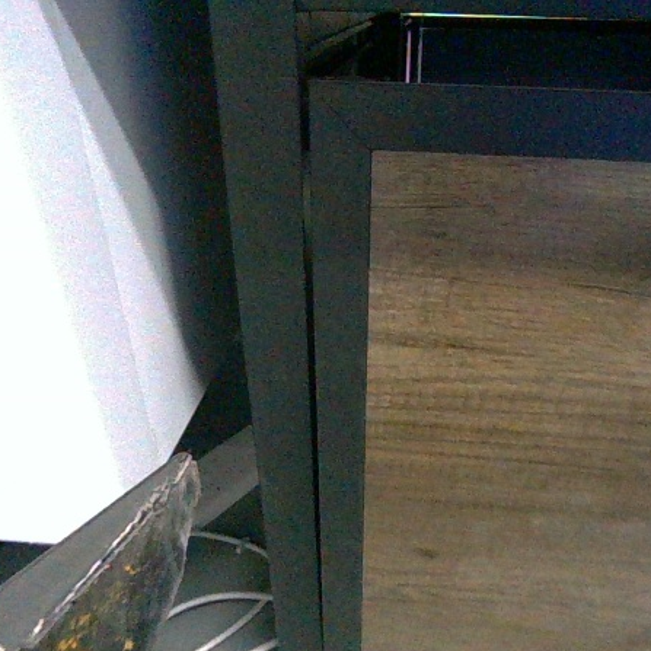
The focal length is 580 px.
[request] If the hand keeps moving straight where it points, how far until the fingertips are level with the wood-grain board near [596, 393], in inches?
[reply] I'd say 7.4 in.
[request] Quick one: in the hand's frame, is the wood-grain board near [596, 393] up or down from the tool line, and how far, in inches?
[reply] Go 4.3 in down.
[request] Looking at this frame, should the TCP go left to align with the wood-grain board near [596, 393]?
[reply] no
